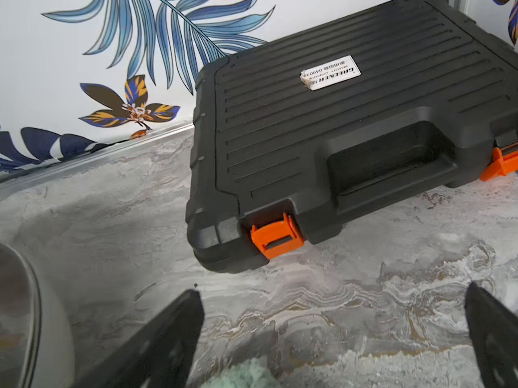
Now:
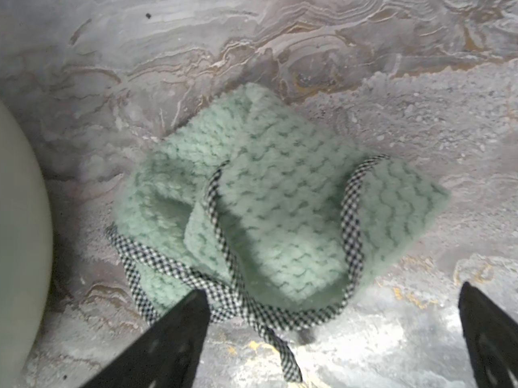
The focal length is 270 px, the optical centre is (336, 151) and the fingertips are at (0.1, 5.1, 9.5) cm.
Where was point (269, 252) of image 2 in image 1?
out of view
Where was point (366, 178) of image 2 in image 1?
out of view
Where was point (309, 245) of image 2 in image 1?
out of view
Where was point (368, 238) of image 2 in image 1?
out of view
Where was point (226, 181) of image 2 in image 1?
out of view
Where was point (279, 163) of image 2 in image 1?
out of view
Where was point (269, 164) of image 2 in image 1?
out of view
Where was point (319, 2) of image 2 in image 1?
[312, 288]
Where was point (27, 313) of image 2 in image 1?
out of view
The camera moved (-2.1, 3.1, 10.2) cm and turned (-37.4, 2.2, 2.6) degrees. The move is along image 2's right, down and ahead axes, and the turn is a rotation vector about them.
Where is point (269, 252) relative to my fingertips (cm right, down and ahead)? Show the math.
Same point in image 1: out of view, so can't triangulate
Estimated depth ≈ 13.5 cm
Right of the camera ≈ -3.3 cm
Down from the camera ≈ 4.7 cm
From the fingertips = (right, down, depth) - fingertips = (-3.3, 4.7, 13.5) - (0.1, 5.1, 9.5) = (-3.4, -0.4, 4.0) cm
If I closed now, would that point be between the fingertips? no
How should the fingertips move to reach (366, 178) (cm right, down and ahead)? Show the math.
Same point in image 1: out of view, so can't triangulate
Estimated depth ≈ 12.4 cm
Right of the camera = (x - centre x) × depth / focal length = (366 - 336) × 12.4 / 270 = 1.4 cm
Down from the camera = (y - centre y) × depth / focal length = (178 - 151) × 12.4 / 270 = 1.2 cm
From the fingertips = (right, down, depth) - fingertips = (1.4, 1.2, 12.4) - (0.1, 5.1, 9.5) = (1.3, -3.9, 2.9) cm
If I closed now, would that point be between the fingertips? no
